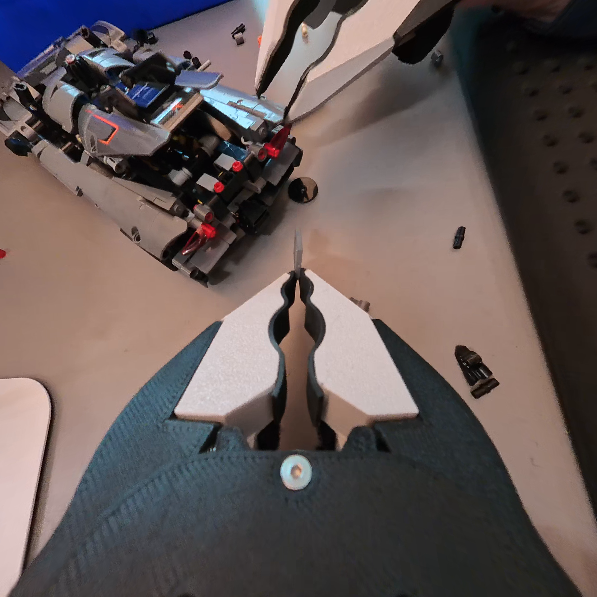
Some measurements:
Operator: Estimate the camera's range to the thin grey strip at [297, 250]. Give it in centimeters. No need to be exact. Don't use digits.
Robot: fourteen centimetres
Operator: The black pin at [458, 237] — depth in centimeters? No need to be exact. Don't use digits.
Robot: seventeen centimetres
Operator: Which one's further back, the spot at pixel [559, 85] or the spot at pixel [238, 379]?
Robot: the spot at pixel [559, 85]
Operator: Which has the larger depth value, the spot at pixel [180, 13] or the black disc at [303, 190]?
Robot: the spot at pixel [180, 13]
